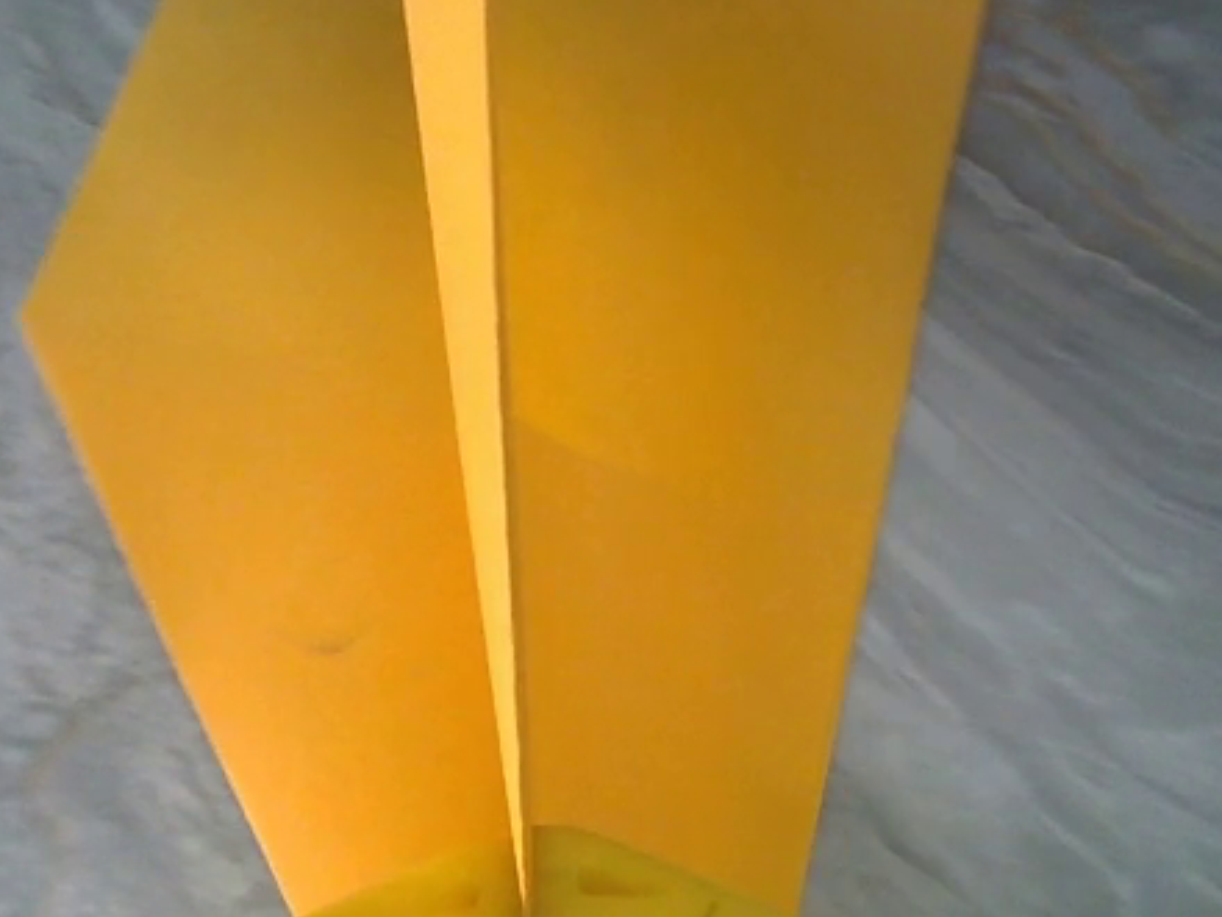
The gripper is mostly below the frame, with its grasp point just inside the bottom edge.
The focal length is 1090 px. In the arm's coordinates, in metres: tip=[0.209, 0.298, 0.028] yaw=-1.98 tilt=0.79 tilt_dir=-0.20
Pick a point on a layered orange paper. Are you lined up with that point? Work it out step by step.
Layered orange paper: pixel (581, 618)
Spot straight below the gripper: (551, 885)
Offset right in the picture: about 0.004 m
Offset up in the picture: about 0.025 m
Picture right, in the arm's axes = (cos(yaw), sin(yaw)) = (cos(-1.98), sin(-1.98)) = (-0.398, -0.917)
Picture up, in the arm's axes = (-sin(yaw), cos(yaw)) = (0.917, -0.398)
Move = offset right * picture right + offset up * picture up = 0.004 * (-0.398, -0.917) + 0.025 * (0.917, -0.398) = (0.021, -0.014) m
Goal = tip + move = (0.209, 0.298) + (0.021, -0.014) = (0.230, 0.284) m
Length of the move = sqrt(0.021^2 + (-0.014)^2) = 0.025 m
Lined up (within 0.02 m)? 0.025 >= 0.02, so no
